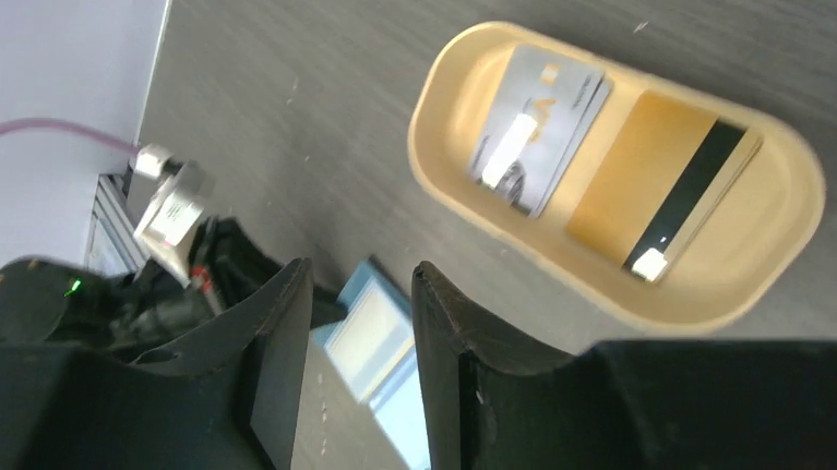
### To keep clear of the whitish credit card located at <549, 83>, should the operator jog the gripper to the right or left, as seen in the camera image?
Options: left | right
left

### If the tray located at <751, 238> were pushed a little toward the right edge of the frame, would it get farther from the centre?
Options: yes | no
yes

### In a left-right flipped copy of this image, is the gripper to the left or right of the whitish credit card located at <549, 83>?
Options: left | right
right

